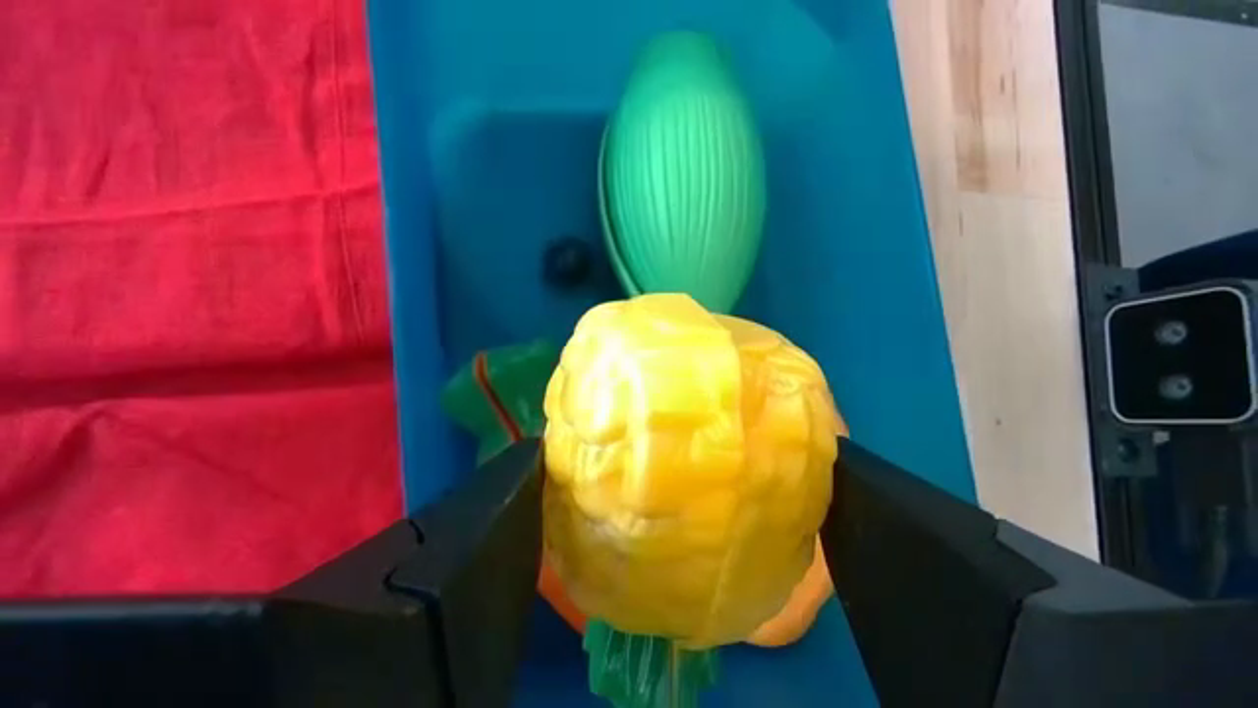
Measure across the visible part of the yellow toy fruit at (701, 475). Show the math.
Real size ≈ 4.3 cm
Edge pixels: (545, 434), (826, 509)
Apparent size = √((826 − 545)² + (509 − 434)²) = 291 px
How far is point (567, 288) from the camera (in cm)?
20.1
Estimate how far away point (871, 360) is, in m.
0.174
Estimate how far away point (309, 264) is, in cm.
17.9
